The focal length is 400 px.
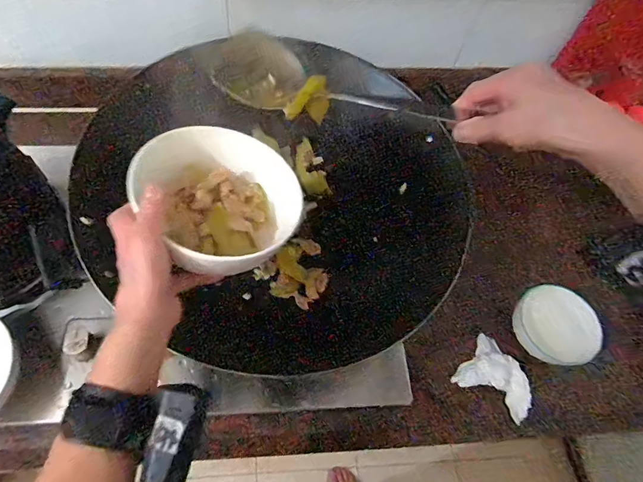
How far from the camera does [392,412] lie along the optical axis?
56.1 centimetres

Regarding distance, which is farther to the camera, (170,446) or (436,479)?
(436,479)

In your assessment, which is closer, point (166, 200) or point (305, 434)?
point (166, 200)

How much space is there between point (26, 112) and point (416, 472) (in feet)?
4.559

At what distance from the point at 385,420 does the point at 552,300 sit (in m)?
0.308

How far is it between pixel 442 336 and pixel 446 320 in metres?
0.025

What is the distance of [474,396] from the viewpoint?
58.6 centimetres

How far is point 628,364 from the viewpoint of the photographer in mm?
516

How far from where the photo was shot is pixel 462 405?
582 mm

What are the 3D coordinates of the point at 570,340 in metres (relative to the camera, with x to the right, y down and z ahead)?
(0.367, 0.147, 0.629)

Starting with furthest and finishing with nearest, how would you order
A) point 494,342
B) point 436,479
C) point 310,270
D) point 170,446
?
point 436,479, point 494,342, point 310,270, point 170,446

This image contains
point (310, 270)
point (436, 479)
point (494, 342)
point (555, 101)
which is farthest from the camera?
point (436, 479)

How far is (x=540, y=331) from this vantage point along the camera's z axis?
0.645m

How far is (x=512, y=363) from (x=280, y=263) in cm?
35.8

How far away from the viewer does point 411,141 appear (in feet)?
1.912

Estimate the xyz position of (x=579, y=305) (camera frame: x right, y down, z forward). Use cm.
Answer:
(36.8, 9.3, 61.1)

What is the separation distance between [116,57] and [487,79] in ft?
2.109

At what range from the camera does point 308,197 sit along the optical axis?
0.610 m

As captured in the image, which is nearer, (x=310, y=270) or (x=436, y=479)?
(x=310, y=270)

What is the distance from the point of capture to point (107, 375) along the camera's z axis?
10.63 inches

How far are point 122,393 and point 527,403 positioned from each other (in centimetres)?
53.2

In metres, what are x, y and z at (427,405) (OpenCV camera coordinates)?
(0.145, 0.228, 0.573)

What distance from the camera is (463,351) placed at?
61.3cm
